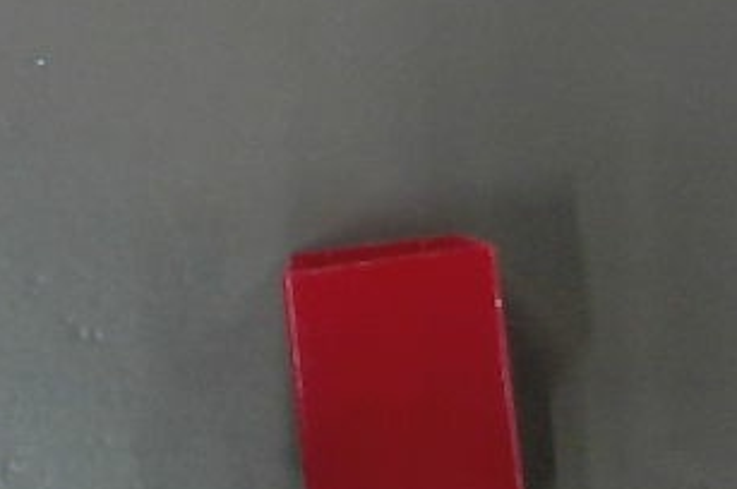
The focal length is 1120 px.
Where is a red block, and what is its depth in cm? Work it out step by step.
Position in the image: (399, 353)
Edges: (304, 450), (513, 426)
Span in pixels = √((513 - 304)² + (450 - 426)²) = 210 px
True span ≈ 3.0 cm
Distance = focal length · true span / span in pixels = 1120 · 3.0 / 210 = 16.0 cm
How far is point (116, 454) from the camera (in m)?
0.188
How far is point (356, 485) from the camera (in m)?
0.158
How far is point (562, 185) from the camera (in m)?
0.192
